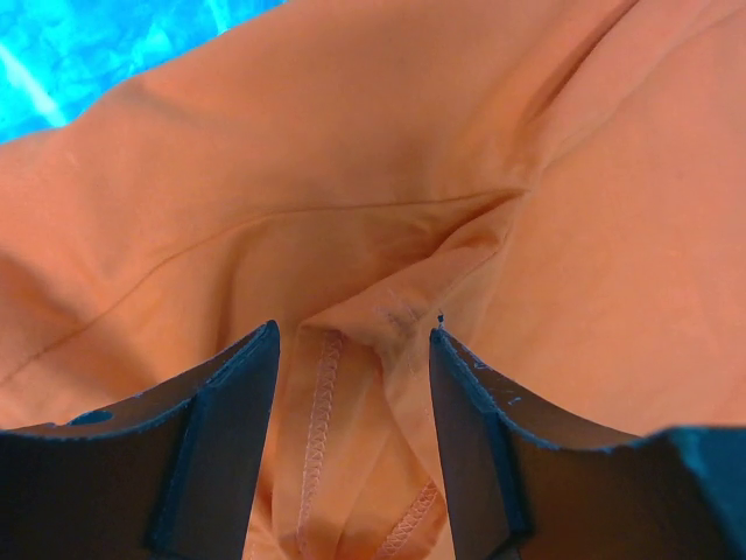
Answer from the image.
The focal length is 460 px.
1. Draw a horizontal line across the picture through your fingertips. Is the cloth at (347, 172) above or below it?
Above
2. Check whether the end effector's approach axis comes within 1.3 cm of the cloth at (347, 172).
No
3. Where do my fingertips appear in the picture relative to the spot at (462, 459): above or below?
Above
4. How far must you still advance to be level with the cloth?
5.0 cm
